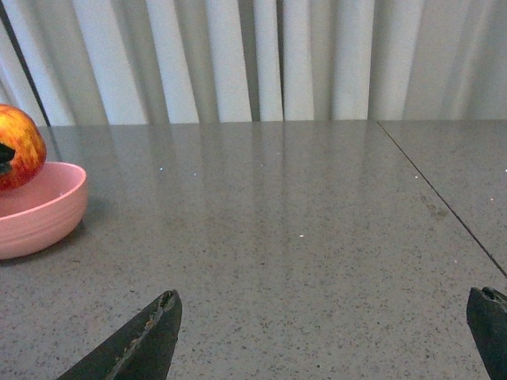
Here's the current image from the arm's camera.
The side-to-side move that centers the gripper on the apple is 24.8 centimetres to the left.
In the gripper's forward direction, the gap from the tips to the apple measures 22.9 centimetres.
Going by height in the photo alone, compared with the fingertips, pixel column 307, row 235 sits higher.
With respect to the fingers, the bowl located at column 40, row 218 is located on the left.
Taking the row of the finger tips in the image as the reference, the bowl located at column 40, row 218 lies above it.
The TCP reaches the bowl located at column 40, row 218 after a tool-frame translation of 21.2 centimetres to the left, 7.7 centimetres down and 17.6 centimetres forward.
